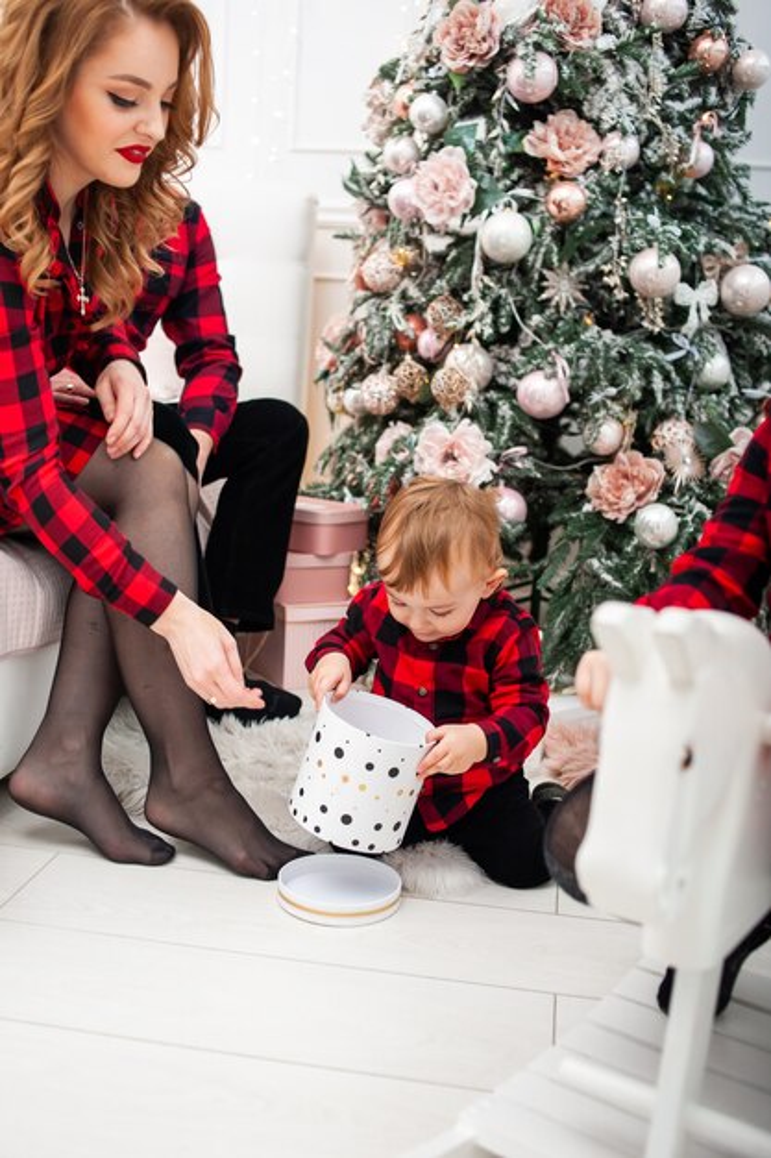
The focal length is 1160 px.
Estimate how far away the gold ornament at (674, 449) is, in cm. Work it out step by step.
Edges: (664, 420), (693, 481)
Physical span ≈ 12.8 cm
Apparent span = √((693 − 664)² + (481 − 420)²) = 68 px
Depth = focal length × physical span ÷ apparent span = 1160 × 12.8 ÷ 68 = 218.4 cm
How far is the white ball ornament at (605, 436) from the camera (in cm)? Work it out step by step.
Edges: (606, 416), (606, 457)
Physical span ≈ 7.6 cm
Apparent span = 457 − 416 = 41 px
Depth = focal length × physical span ÷ apparent span = 1160 × 7.6 ÷ 41 = 215.0 cm
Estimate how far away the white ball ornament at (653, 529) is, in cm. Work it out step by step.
Edges: (655, 502), (655, 550)
Physical span ≈ 8.9 cm
Apparent span = 550 − 502 = 48 px
Depth = focal length × physical span ÷ apparent span = 1160 × 8.9 ÷ 48 = 215.1 cm
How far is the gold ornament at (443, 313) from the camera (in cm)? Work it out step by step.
Edges: (444, 294), (444, 337)
Physical span ≈ 8.4 cm
Apparent span = 337 − 294 = 43 px
Depth = focal length × physical span ÷ apparent span = 1160 × 8.4 ÷ 43 = 226.6 cm
